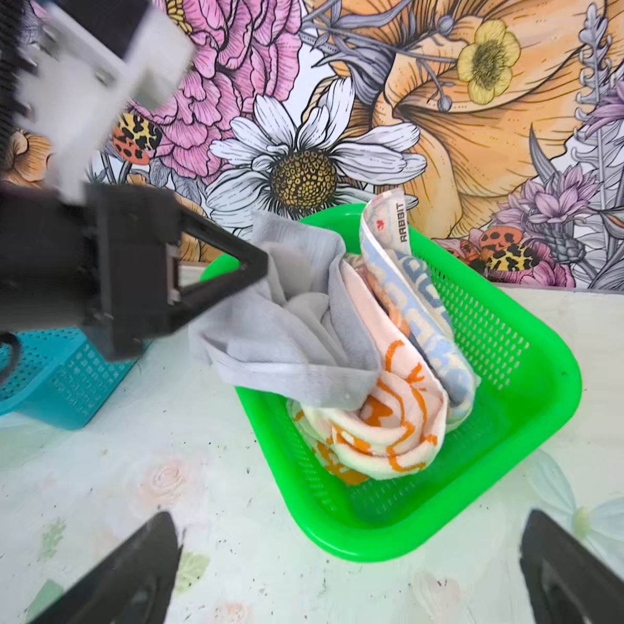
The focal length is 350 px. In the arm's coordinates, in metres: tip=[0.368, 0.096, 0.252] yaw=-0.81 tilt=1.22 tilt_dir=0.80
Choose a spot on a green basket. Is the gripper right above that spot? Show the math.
Green basket: at (556, 389)
Where the gripper would land: below the picture
Error right in the picture ≈ 0.158 m
Error up in the picture ≈ 0.134 m
Picture right, in the arm's axes = (cos(yaw), sin(yaw)) = (cos(-0.81), sin(-0.81)) = (0.689, -0.724)
Picture up, in the arm's axes = (-sin(yaw), cos(yaw)) = (0.724, 0.689)
Move = error right * picture right + error up * picture up = 0.158 * (0.689, -0.724) + 0.134 * (0.724, 0.689) = (0.206, -0.022) m
Goal = tip + move = (0.368, 0.096) + (0.206, -0.022) = (0.574, 0.074) m
Distance to move = sqrt(0.206^2 + (-0.022)^2) = 0.207 m
Lined up (within 0.02 m)? 0.207 >= 0.02, so no
